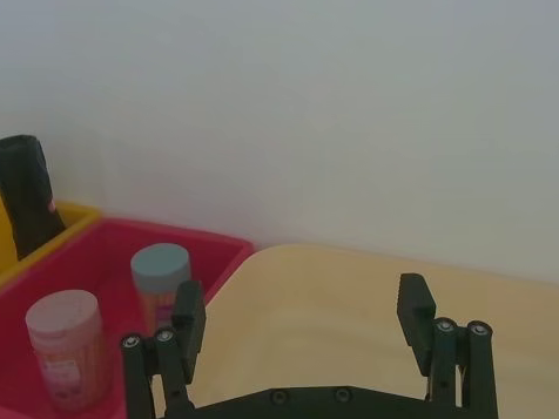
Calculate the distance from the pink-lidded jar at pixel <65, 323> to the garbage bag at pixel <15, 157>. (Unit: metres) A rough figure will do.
0.18 m.
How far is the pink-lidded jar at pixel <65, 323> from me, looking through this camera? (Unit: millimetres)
324 mm.
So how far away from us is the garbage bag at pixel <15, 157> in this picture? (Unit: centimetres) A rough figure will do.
42 cm.
